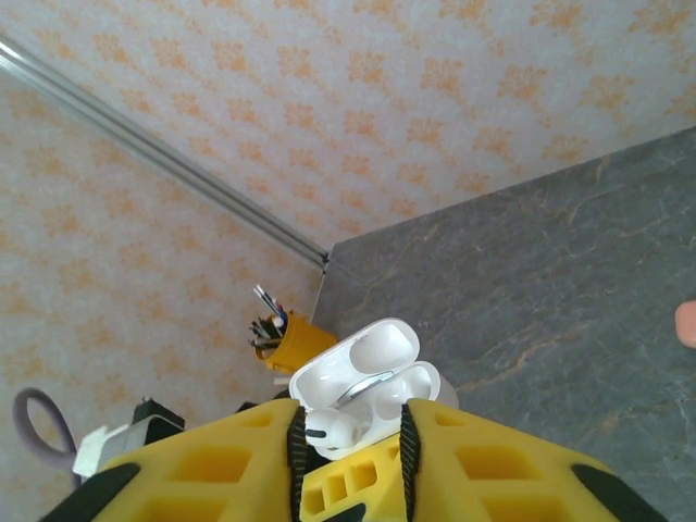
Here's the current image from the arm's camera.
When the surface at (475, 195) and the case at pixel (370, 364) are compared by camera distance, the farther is the surface at (475, 195).
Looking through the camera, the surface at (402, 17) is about 468 mm away.
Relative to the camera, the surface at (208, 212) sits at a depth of 839 mm.
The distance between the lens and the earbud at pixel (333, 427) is 166 mm.
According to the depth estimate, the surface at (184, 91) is 650 mm from the camera.
